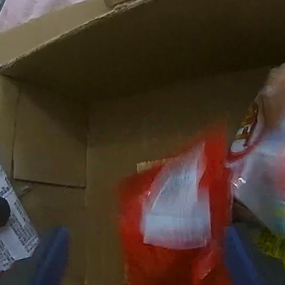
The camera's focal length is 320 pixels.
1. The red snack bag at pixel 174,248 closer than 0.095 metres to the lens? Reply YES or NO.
NO
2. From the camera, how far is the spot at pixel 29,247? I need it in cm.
around 18.2 centimetres
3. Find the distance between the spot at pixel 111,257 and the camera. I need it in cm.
around 24.8 centimetres
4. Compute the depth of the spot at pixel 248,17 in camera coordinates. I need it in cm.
around 15.0 centimetres
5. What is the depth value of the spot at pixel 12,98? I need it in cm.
around 22.6 centimetres
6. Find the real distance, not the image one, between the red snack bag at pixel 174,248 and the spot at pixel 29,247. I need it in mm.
around 91 millimetres
